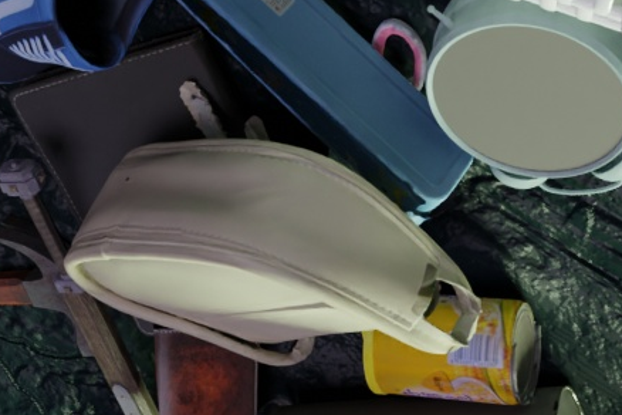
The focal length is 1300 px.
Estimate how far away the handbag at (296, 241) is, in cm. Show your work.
Edges: (122, 159), (465, 347)
Actual span ≈ 23.6 cm
Span in pixels = sqrt((465 - 122)^2 + (347 - 159)^2) = 391 px
Depth = focal length * actual span / span in pixels = 1300 * 23.6 / 391 = 78.5 cm
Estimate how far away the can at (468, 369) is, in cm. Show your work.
Edges: (362, 341), (541, 355)
Actual span ≈ 11.6 cm
Span in pixels = sqrt((541 - 362)^2 + (355 - 341)^2) = 180 px
Depth = focal length * actual span / span in pixels = 1300 * 11.6 / 180 = 83.8 cm
